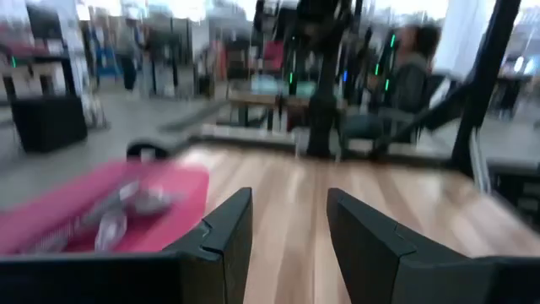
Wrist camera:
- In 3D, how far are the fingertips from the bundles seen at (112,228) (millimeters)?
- The bundles seen at (112,228) is 336 millimeters away.
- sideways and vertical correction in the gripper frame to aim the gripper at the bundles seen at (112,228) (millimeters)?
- Move the gripper 219 millimeters to the left and 156 millimeters down.
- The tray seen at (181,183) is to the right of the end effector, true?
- nope
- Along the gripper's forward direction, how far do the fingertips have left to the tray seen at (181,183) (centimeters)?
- Still 33.0 centimeters.
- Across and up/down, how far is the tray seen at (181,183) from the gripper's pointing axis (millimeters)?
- The alignment correction needed for the tray seen at (181,183) in the tool frame is 168 millimeters to the left and 153 millimeters down.
